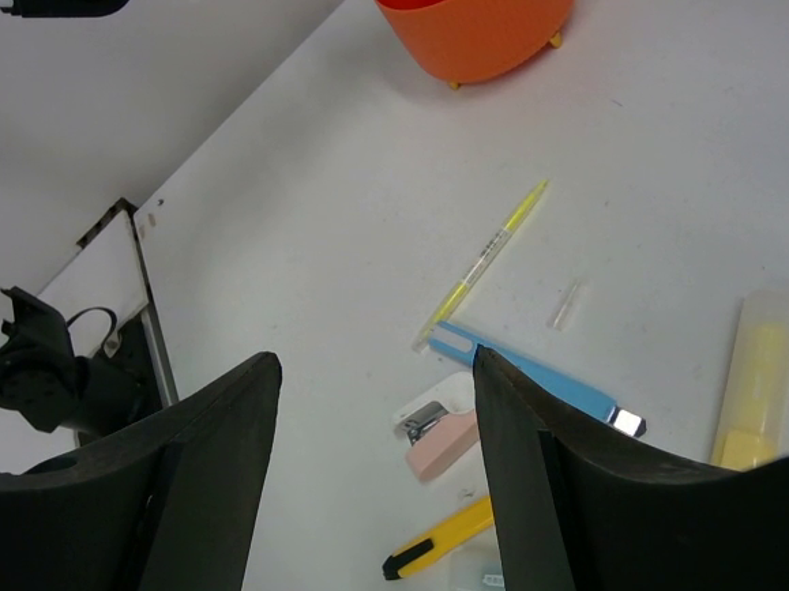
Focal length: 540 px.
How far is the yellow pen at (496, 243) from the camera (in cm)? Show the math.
Physical span ~ 14.8 cm
Edge pixels: (414, 348), (546, 180)
Span in the image = sqrt((546 - 414)**2 + (348 - 180)**2) = 214 px
Depth = focal length * physical span / span in the image = 540 * 14.8 / 214 = 37.3 cm
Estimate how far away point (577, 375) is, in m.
0.307
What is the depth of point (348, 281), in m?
0.433
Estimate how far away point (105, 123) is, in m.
0.635
